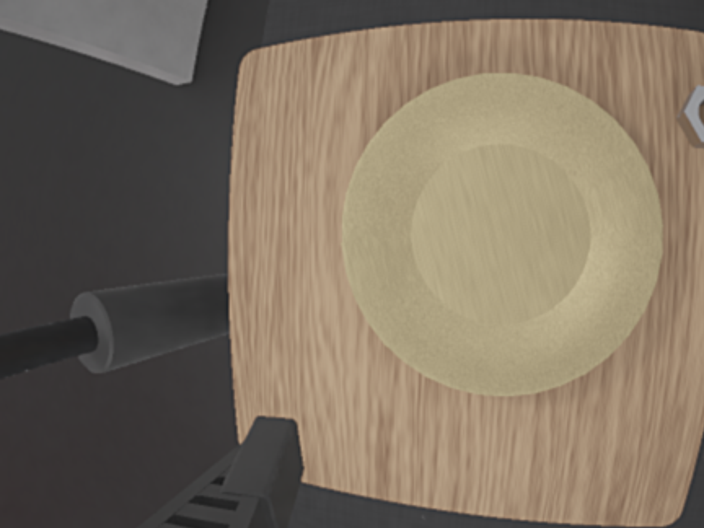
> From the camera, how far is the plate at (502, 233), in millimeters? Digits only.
285
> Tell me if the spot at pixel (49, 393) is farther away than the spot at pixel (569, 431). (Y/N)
Y
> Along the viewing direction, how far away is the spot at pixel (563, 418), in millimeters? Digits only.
277
